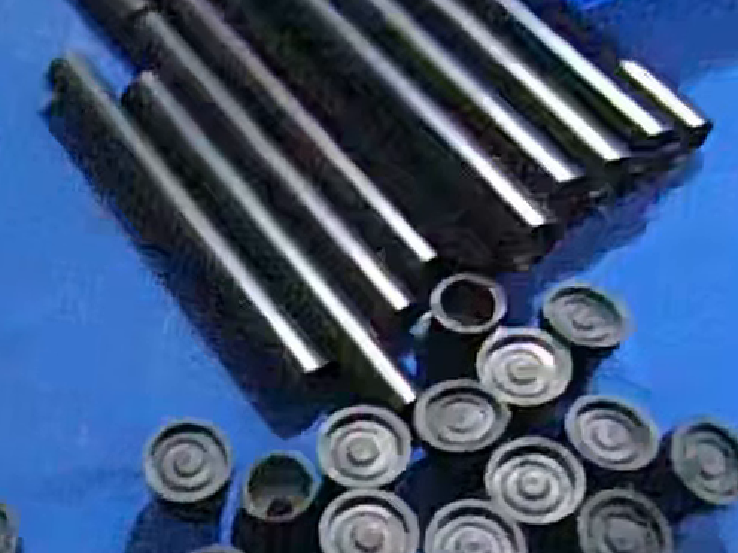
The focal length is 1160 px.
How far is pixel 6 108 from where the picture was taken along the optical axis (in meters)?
0.574

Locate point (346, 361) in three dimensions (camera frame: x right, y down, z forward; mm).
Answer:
(-10, 35, 483)

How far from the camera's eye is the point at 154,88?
1.861ft

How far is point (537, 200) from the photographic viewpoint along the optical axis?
51.3cm

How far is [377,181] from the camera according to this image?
542 millimetres

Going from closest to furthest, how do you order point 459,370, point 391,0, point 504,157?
1. point 459,370
2. point 504,157
3. point 391,0

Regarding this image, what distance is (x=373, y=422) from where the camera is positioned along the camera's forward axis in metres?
0.461

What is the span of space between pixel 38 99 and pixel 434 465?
0.279 m

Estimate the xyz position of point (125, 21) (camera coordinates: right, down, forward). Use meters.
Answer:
(-0.125, -0.131, 0.595)

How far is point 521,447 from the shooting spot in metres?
0.454

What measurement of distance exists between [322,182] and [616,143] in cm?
13.0

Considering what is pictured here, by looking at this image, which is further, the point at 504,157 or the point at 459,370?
the point at 504,157

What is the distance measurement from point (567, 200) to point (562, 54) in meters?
0.081

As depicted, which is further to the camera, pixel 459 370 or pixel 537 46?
pixel 537 46

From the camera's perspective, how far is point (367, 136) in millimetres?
550

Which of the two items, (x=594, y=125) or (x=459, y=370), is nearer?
(x=459, y=370)

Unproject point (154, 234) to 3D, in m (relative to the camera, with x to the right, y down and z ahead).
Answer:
(-0.099, -0.020, 0.532)

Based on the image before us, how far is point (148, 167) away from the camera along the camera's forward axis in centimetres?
54.7

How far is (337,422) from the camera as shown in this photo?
46.2 centimetres

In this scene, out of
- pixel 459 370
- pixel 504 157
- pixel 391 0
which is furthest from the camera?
pixel 391 0

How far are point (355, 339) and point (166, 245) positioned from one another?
0.342 feet

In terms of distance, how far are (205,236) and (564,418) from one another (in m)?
0.178

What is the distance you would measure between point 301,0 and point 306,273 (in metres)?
0.162
